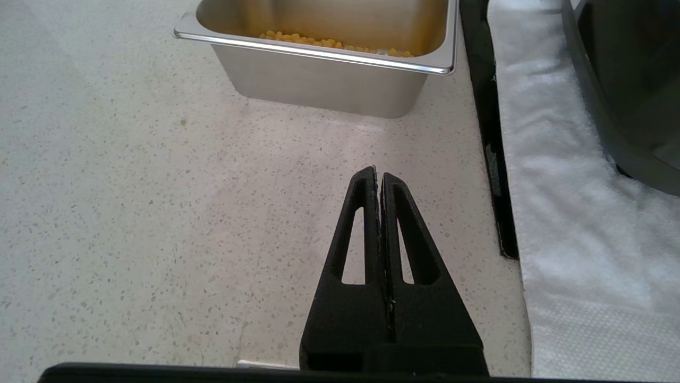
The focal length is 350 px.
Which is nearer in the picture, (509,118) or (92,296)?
(92,296)

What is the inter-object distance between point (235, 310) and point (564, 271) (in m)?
0.257

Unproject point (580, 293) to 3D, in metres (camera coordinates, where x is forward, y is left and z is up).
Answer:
(0.259, -0.182, -0.073)

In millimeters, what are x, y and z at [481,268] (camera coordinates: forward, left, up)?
(273, -111, -57)

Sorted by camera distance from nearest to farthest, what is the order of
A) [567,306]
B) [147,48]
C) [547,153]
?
[567,306] → [547,153] → [147,48]

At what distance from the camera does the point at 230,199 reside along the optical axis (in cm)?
30.6

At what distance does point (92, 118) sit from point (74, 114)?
0.079 ft

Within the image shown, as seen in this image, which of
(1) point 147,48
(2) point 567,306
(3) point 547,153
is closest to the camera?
(2) point 567,306

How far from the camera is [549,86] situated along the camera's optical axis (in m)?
0.369

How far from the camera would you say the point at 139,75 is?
0.393 metres

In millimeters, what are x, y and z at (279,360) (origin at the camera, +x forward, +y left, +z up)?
(239, 43, -114)

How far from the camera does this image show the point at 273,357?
0.240 metres

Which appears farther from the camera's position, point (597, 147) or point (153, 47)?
point (153, 47)

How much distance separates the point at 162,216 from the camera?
29.7cm

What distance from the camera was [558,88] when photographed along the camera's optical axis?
1.208 feet

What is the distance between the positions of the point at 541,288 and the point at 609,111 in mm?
160

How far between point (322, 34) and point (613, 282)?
0.389 metres

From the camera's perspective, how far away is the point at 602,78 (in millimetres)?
299

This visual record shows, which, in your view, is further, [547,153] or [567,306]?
[547,153]

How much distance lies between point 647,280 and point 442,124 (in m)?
0.213

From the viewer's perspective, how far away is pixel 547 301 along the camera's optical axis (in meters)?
0.258

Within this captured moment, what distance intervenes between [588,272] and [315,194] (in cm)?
22.9

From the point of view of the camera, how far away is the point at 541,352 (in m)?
0.239
